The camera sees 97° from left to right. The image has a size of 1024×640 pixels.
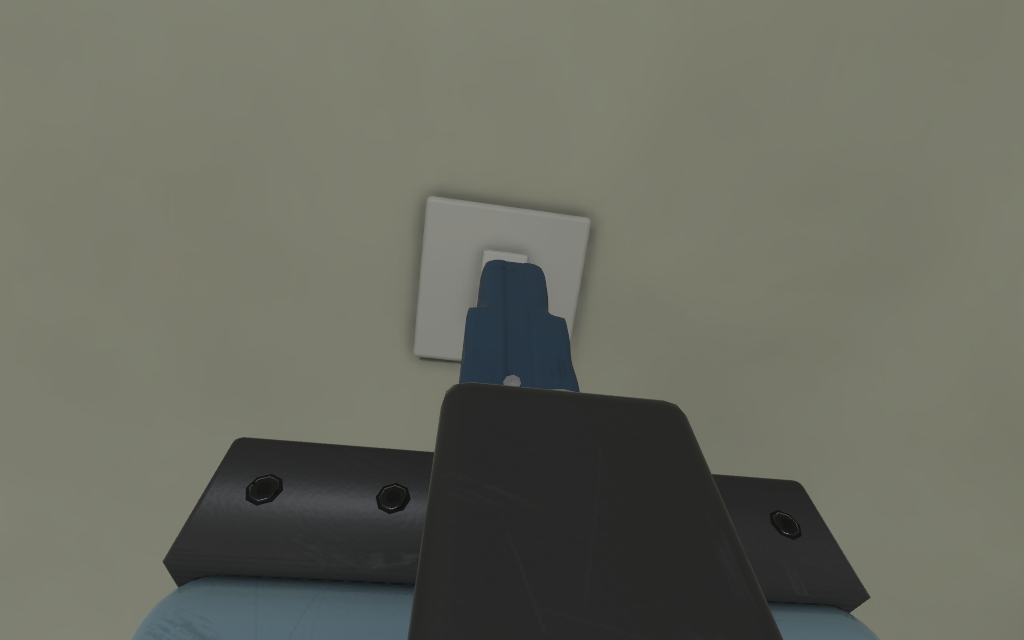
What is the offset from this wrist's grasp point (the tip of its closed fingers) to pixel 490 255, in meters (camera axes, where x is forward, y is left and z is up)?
(0.073, 0.010, 0.025)

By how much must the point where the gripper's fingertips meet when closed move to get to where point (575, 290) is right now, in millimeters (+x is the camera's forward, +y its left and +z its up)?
(86, -35, 8)

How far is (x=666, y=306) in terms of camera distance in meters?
0.260

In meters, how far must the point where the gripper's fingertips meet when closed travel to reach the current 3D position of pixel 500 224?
0.085

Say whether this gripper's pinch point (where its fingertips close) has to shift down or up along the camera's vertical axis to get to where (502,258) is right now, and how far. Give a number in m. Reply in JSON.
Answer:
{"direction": "up", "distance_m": 0.023}

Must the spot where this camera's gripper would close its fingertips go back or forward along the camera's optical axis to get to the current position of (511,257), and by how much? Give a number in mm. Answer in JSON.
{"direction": "forward", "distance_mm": 75}

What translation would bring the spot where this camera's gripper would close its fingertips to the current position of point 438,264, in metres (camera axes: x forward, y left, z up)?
(0.077, 0.037, 0.020)

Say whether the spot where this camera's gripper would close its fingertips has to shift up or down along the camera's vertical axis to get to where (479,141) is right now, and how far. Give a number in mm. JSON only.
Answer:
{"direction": "up", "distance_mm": 82}

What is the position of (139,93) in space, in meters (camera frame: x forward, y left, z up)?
(0.213, 0.175, 0.106)

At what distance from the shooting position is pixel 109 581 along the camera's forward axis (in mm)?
276

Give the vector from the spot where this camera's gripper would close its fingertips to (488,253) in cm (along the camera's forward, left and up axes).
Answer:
(7.3, 1.1, 2.6)

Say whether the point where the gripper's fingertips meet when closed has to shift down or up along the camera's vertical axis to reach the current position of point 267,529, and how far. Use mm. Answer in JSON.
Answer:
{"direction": "down", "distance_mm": 36}

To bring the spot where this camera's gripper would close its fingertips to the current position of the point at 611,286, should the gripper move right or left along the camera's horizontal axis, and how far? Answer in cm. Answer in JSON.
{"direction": "right", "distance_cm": 5.7}

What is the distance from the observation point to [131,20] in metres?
0.206

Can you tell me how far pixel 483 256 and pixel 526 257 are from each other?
22 mm

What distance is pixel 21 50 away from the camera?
206 millimetres

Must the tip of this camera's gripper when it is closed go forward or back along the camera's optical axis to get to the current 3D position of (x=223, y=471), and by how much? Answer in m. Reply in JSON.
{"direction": "back", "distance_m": 0.093}

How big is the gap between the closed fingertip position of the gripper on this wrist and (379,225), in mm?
112
